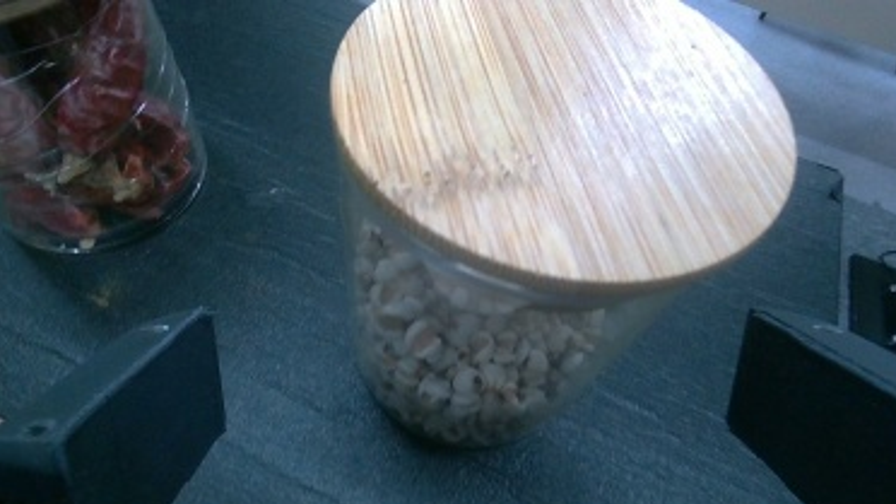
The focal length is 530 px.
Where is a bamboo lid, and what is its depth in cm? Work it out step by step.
Position in the image: (564, 131)
Endpoints: (340, 147), (793, 147)
Size in pixels = 793 - 340 = 453 px
Actual size ≈ 6.3 cm
Depth = focal length * actual size / size in pixels = 530 * 6.3 / 453 = 7.4 cm
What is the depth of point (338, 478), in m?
0.121
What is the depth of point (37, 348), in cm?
13.1
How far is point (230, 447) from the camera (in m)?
0.122
